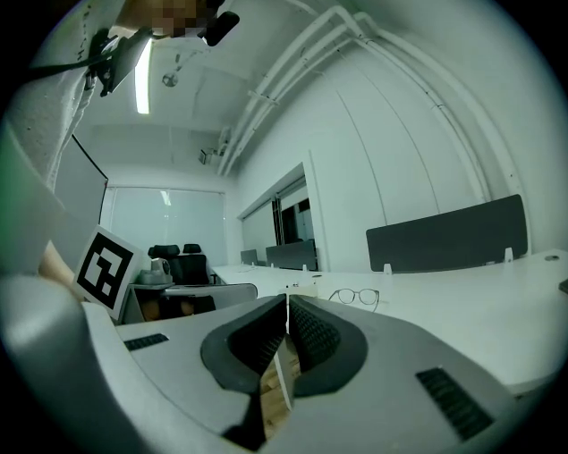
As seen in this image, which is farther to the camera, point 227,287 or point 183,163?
point 183,163

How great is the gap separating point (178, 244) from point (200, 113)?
8.961ft

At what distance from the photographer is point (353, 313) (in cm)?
6.5

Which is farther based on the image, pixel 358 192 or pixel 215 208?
pixel 215 208

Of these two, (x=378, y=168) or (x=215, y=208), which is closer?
(x=378, y=168)

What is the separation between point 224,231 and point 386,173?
9.631ft

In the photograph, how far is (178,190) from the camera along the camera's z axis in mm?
2412

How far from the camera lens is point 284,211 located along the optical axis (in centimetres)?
192.9

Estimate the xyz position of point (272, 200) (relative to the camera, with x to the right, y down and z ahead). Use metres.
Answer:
(-0.180, -0.408, 2.063)

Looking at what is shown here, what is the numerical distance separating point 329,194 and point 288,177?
694mm

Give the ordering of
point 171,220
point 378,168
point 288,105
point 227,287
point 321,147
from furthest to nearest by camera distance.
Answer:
point 171,220, point 288,105, point 321,147, point 378,168, point 227,287

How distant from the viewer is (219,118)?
229.9cm

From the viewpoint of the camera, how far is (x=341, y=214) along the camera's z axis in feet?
3.172

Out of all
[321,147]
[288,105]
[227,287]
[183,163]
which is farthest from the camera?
[183,163]

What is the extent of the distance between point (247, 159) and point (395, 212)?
111.12 inches

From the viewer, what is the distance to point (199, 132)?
2.798 meters

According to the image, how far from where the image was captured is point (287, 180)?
5.338 ft

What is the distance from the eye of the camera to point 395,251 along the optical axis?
56.1 cm

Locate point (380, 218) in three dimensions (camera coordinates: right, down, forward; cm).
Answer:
(60.1, -5.4, 73.3)

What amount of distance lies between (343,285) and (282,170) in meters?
1.442

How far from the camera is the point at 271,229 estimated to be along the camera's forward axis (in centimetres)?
211.3

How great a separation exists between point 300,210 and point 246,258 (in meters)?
1.376

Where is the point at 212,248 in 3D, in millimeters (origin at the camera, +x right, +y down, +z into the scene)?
(-1491, 455, 2618)
